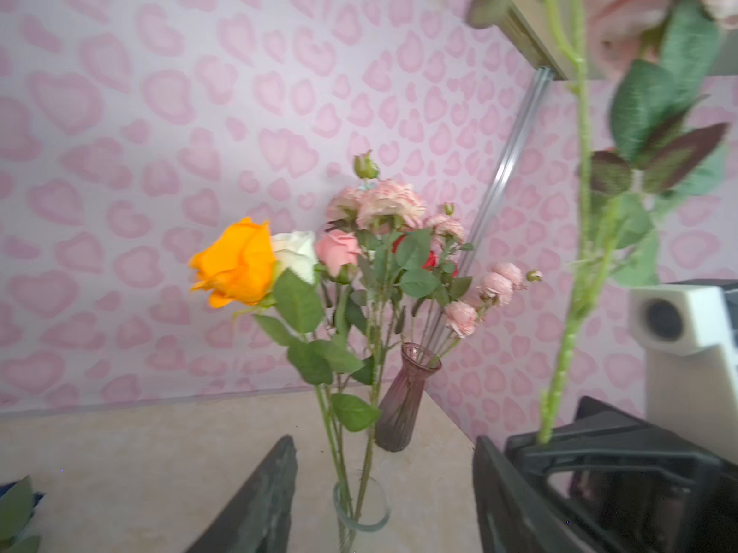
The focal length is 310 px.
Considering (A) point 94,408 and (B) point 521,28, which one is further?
(B) point 521,28

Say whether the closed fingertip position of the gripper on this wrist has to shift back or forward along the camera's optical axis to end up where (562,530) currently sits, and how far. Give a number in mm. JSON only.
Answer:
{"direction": "back", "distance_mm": 35}

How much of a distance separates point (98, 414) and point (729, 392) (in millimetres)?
773

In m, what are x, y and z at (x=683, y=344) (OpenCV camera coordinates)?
(0.152, 0.031, 0.143)

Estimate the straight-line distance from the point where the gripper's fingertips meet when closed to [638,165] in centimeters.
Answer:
16.3

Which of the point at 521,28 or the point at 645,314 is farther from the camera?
the point at 521,28

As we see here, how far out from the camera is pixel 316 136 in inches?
24.51

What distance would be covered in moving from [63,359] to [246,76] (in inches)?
21.02

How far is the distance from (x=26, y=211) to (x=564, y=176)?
104.9 cm

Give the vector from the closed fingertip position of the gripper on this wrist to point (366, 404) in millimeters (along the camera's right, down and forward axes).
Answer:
(-5, 56, 181)

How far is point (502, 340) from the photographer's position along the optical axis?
0.863 metres

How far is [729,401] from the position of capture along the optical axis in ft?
0.454

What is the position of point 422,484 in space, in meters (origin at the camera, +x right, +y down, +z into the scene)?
(0.115, 0.409, 0.647)

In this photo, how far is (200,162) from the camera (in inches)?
21.21

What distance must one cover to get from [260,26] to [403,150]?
353 mm

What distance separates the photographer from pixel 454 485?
672mm

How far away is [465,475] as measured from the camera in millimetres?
709

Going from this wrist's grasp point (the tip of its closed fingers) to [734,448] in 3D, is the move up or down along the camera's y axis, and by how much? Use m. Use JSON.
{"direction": "down", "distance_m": 0.025}

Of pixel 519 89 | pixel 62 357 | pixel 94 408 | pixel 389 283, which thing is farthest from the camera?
pixel 519 89

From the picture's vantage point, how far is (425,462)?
0.703m

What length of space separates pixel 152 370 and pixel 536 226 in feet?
3.088

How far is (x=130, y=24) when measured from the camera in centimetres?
44.0

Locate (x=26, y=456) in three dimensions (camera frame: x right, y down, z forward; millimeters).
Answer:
(-483, 238, 458)

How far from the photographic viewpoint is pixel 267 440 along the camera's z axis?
24.28 inches

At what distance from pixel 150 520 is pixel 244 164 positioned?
526 mm

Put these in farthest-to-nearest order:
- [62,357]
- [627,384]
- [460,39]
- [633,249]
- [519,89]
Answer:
[519,89], [460,39], [627,384], [62,357], [633,249]

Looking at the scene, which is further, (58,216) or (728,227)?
(728,227)
